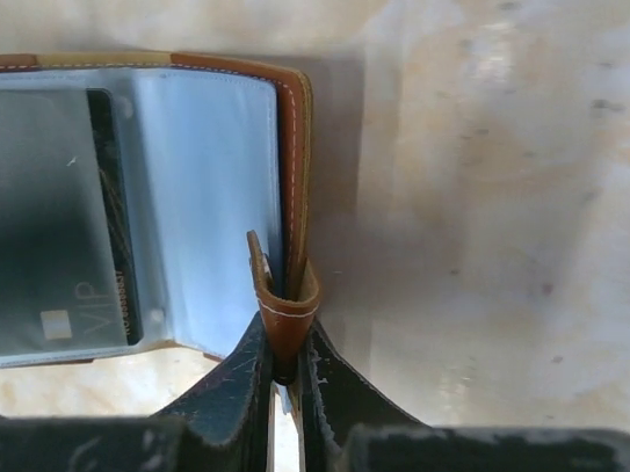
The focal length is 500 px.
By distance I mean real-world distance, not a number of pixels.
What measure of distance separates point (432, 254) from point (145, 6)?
0.346 ft

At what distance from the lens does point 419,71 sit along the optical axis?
113mm

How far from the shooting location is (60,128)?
0.460 ft

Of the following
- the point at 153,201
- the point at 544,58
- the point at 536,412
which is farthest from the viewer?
the point at 153,201

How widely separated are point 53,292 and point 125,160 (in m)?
0.05

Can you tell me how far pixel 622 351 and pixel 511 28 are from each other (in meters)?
0.07

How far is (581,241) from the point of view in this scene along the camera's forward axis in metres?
0.11

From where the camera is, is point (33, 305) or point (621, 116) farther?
point (33, 305)

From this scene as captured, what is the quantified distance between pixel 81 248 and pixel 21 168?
2.9 centimetres

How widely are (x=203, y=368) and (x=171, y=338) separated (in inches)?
0.88

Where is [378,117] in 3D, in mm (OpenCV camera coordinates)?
(15, -28, 121)

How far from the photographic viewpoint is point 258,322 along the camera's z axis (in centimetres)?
12.6

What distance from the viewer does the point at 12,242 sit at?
0.15 m

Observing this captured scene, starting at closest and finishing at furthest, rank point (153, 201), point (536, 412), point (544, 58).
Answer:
point (544, 58) < point (536, 412) < point (153, 201)

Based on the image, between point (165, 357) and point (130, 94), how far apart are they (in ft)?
0.36

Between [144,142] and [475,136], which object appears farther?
[144,142]

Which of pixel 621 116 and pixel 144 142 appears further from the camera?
pixel 144 142

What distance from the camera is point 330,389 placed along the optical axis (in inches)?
3.42

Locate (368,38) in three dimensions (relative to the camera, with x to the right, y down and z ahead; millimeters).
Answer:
(12, -45, 116)

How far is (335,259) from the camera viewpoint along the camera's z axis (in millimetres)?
142

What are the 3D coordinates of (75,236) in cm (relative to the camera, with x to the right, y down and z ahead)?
(-7.3, 0.0, 15.2)

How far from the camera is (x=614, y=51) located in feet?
0.31

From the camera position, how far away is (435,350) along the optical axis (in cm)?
13.7
